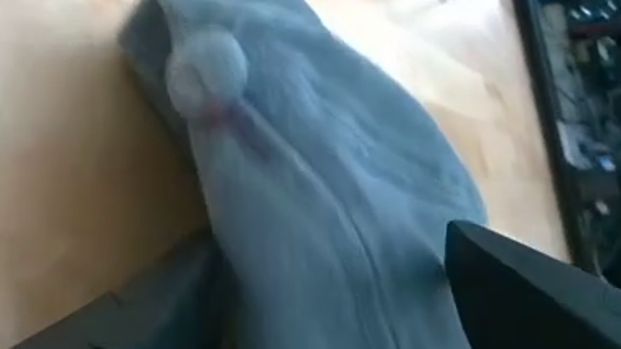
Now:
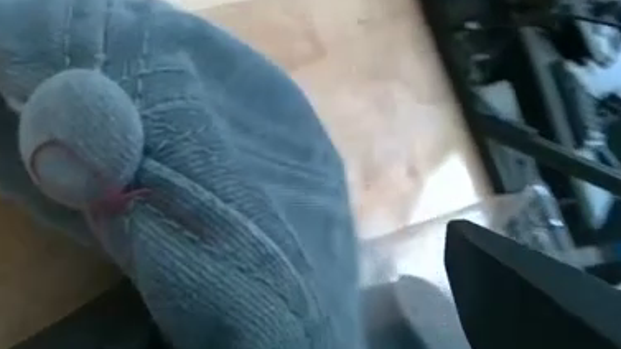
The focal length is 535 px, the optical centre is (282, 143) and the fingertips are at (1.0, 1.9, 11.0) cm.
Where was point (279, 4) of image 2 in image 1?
[463, 121]
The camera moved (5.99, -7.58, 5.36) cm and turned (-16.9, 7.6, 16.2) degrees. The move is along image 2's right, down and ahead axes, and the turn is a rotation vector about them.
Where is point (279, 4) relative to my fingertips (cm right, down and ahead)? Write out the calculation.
Same point in image 1: (463, 121)
Lens distortion: small
Corrected for the turn = (463, 121) rotated by (16.9, -7.6, -16.2) degrees = (361, -81)
Disparity in y = -81 − 4 = -85 px
Pixels from centre = -81 − 143 = -224 px
Depth = (focal length × move down − pixels from centre × move ahead) / disparity = (535 × (-7.58) − (-224) × 5.36) / (-85) = (-4055.3 − (-1200.64)) / (-85) = -2854.66 / (-85) = 33.6 cm
Right of the camera = (x − centre x) × depth / focal length = (279 − 282) × 33.6 / 535 = -0.2 cm
Down from the camera = (y − centre y) × depth / focal length = (4 − 143) × 33.6 / 535 = -8.7 cm
From the fingertips = (right, down, depth) − fingertips = (-0.2, -8.7, 33.6) − (1.0, 1.9, 11.0) = (-1.2, -10.6, 22.6) cm
Between the fingers? no
